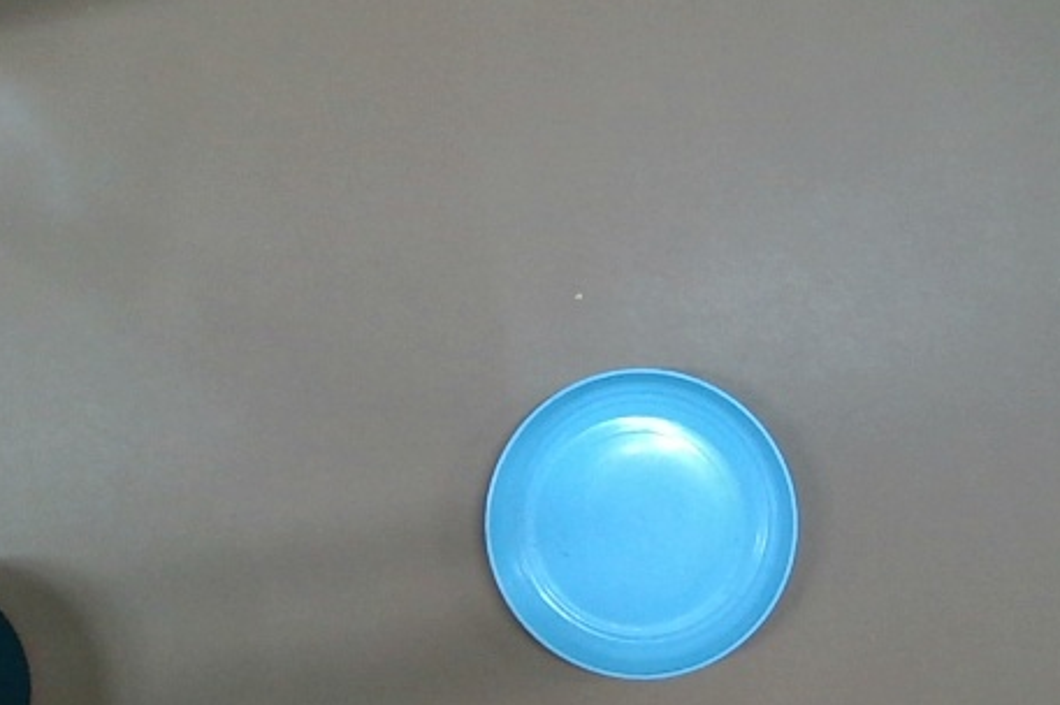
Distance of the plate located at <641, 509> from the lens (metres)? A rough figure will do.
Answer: 0.59 metres or so.
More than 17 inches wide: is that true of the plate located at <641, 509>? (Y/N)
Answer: N
